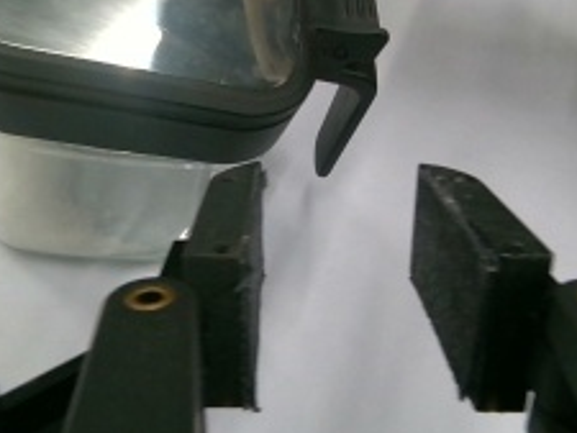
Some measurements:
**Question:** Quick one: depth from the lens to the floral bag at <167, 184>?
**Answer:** Floral bag not visible

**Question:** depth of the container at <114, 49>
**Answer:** 10.2 centimetres

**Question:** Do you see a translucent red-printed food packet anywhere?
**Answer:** No

